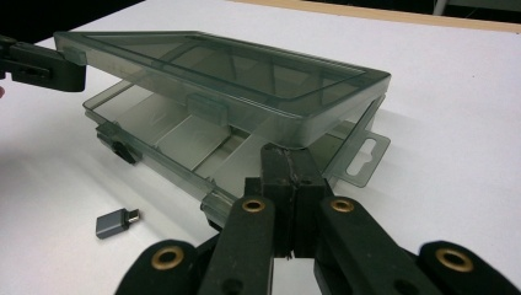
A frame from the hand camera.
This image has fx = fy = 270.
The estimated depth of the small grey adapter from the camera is 7 in.
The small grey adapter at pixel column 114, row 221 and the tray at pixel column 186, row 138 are 3 in apart.
